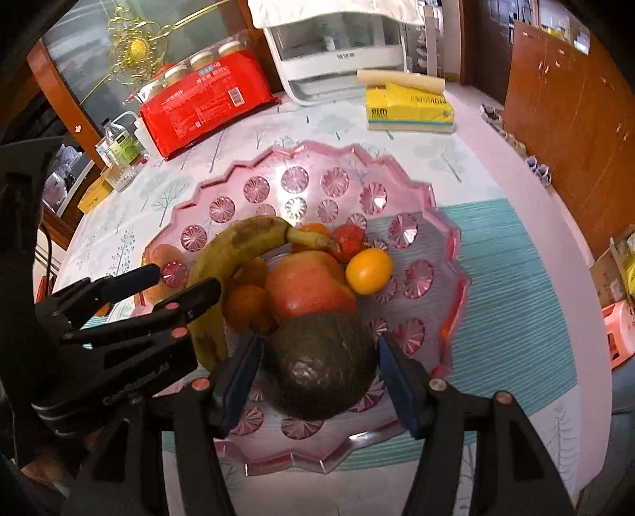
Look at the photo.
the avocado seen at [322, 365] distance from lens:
99 millimeters
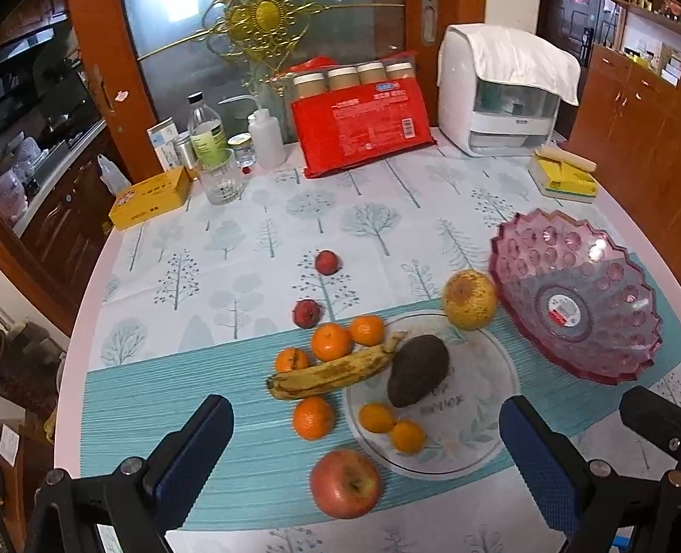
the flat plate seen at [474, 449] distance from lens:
277 millimeters
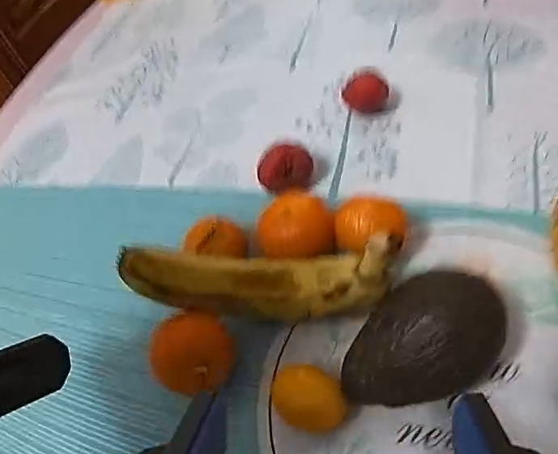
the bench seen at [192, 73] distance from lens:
449 millimeters
